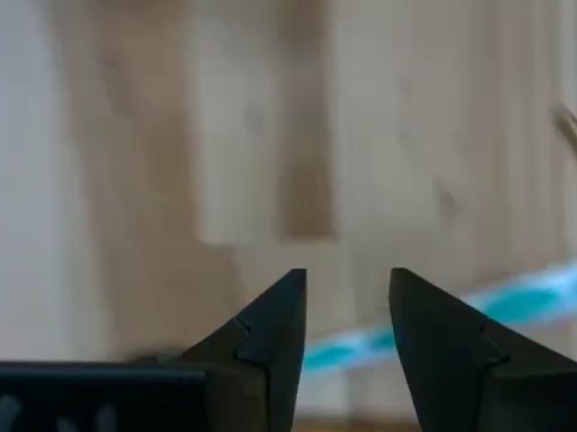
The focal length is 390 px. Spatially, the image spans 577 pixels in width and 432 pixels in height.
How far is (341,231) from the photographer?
4.90 inches

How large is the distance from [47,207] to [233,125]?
0.200ft

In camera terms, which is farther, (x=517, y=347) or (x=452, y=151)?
(x=452, y=151)

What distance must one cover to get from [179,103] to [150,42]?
0.065 feet

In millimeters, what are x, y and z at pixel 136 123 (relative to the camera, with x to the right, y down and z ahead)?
(-46, -28, 122)

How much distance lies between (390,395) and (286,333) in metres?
0.08

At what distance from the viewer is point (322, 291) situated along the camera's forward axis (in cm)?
12.5

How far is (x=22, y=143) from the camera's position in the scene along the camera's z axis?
122 millimetres

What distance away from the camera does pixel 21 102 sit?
12.1 centimetres

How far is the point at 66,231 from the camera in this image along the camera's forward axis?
0.399 ft

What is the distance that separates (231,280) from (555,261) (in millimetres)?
109

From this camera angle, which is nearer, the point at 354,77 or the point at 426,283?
the point at 426,283

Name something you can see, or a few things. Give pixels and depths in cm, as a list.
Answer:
- pale blue utensil [534, 298]: 12.7 cm

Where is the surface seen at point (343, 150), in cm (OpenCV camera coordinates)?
(1.8, -2.1, 12.3)

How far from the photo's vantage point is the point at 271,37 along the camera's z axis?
0.395 feet

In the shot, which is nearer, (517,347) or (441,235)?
(517,347)

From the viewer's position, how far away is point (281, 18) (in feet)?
0.39

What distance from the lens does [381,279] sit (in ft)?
0.41
